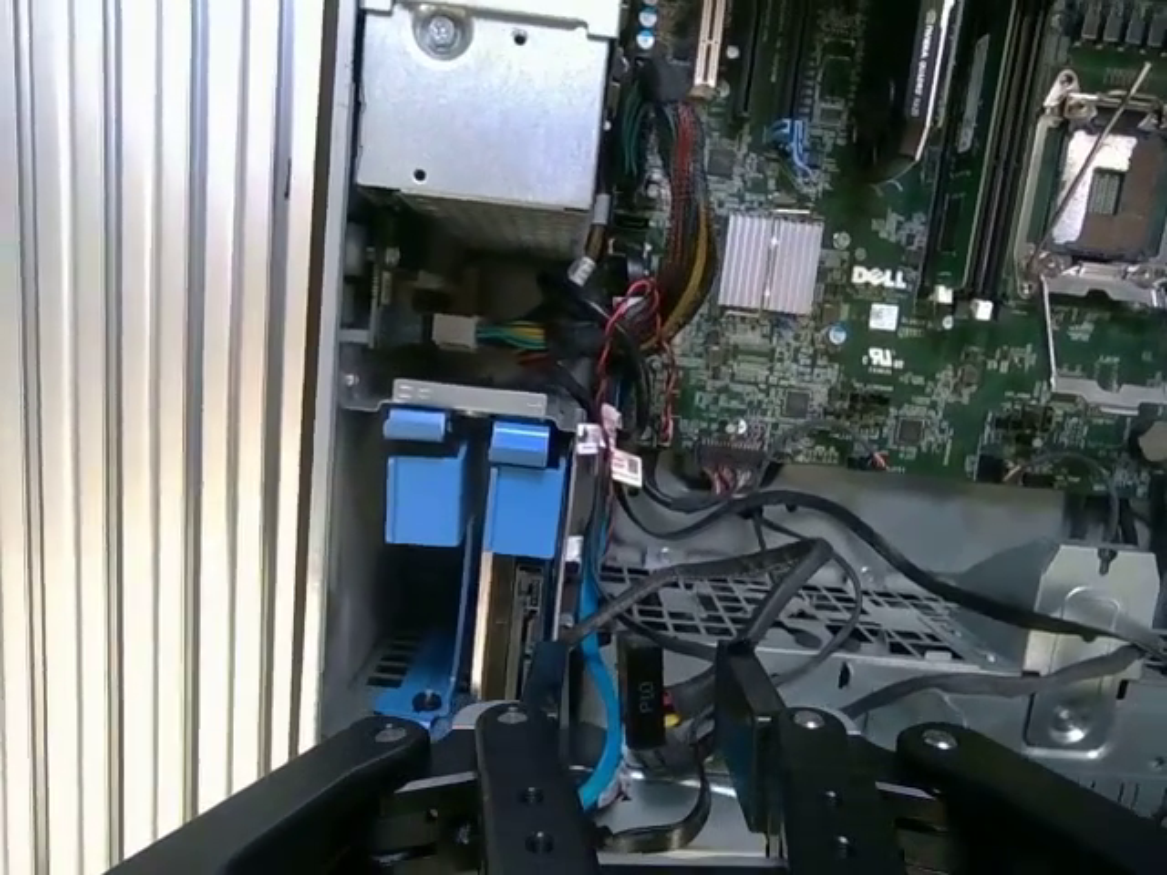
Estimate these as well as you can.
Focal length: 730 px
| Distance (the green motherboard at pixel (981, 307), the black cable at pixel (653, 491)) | 173 mm |
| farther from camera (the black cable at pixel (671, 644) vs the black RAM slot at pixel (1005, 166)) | the black RAM slot |
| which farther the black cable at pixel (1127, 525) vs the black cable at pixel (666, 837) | the black cable at pixel (1127, 525) |
